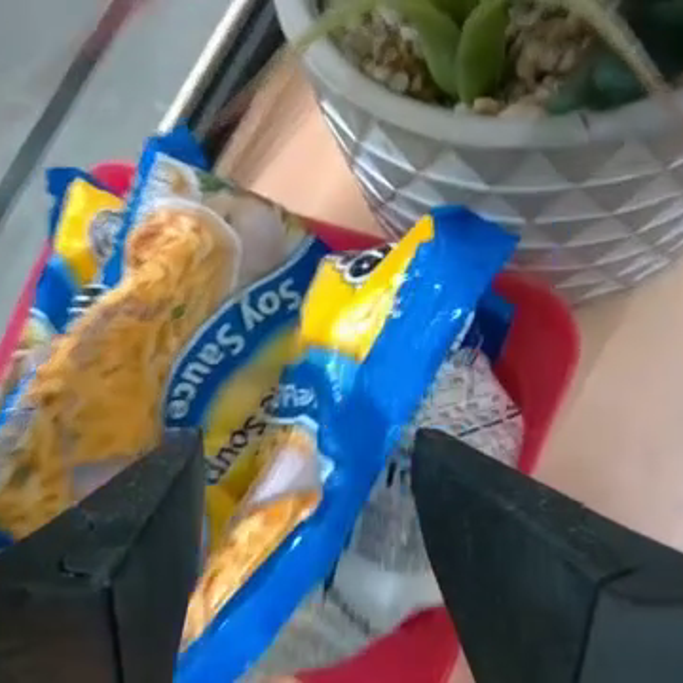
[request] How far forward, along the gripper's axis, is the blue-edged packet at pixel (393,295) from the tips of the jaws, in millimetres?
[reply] 35
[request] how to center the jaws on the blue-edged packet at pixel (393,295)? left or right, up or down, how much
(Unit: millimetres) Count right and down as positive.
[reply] (+21, -20)
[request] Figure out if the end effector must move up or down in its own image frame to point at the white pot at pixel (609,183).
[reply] up
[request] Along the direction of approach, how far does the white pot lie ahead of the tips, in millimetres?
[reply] 36
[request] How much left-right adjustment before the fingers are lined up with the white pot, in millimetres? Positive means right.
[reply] +64
